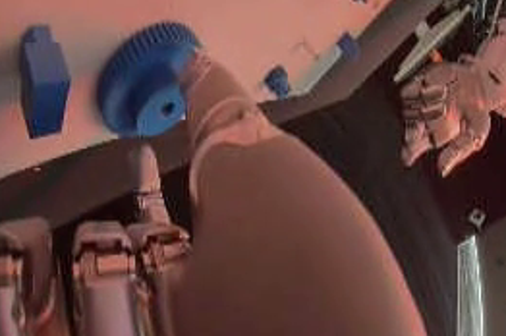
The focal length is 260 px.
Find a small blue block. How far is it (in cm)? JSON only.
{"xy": [45, 80], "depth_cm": 6.8}
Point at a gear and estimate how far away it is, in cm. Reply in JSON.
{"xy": [149, 82], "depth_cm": 11.6}
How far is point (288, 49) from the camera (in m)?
0.217
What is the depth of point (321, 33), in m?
0.227
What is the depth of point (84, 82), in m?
0.113
